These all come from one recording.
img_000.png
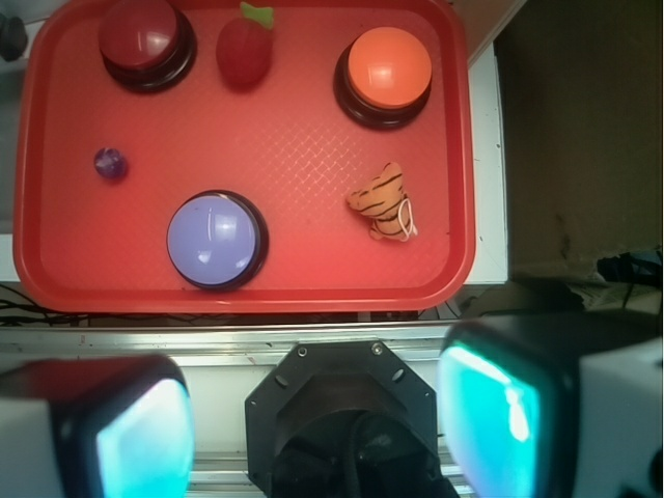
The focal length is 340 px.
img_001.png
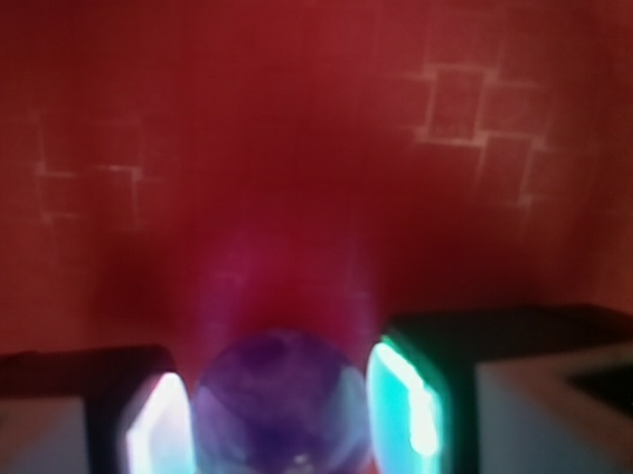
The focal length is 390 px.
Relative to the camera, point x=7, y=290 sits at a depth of 6.4 cm.
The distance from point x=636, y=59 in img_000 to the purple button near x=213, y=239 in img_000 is 33.1 cm.
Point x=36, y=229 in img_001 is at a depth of 6.1 cm.
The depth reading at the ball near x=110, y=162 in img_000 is 27.4 cm.
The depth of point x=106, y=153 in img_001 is 5.8 cm.
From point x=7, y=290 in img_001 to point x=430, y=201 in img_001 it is 7.6 cm.
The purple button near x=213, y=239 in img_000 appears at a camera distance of 26.2 cm.
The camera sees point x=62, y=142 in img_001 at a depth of 5.7 cm.
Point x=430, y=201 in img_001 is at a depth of 6.2 cm.
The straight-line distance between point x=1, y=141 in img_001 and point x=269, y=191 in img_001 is 4.5 cm.
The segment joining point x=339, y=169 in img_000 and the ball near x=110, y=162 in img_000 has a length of 19.2 cm.
